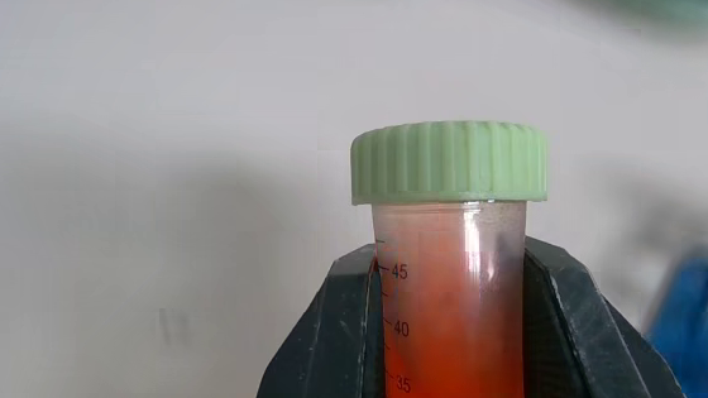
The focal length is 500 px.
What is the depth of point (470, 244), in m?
0.08
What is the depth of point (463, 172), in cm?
7.6
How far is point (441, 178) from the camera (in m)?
0.08
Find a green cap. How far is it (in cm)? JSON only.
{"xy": [453, 161], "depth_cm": 7.6}
